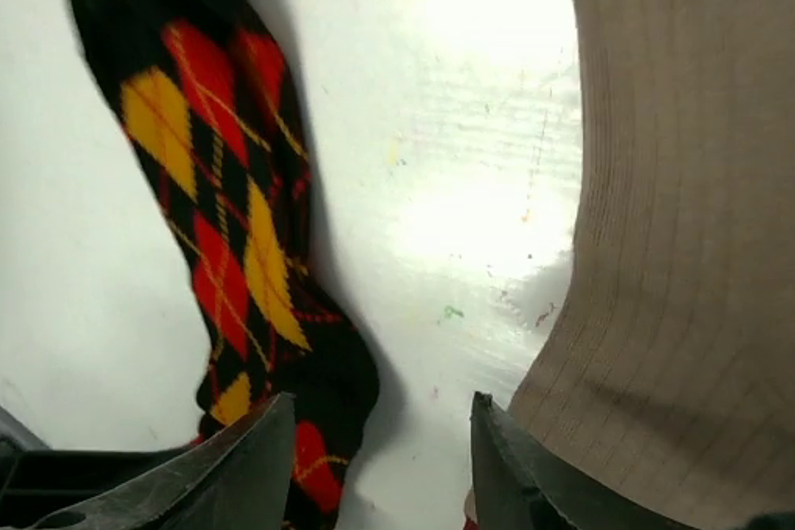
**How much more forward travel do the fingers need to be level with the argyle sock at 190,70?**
Moving straight along its axis, the tool tip reaches the level of the argyle sock at 190,70 after 10.7 centimetres.

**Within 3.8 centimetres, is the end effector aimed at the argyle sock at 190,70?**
No

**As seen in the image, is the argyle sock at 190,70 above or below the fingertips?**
The argyle sock at 190,70 appears above the fingertips in the image.

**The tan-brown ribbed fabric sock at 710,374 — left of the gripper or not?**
No

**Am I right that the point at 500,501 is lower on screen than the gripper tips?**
Yes.

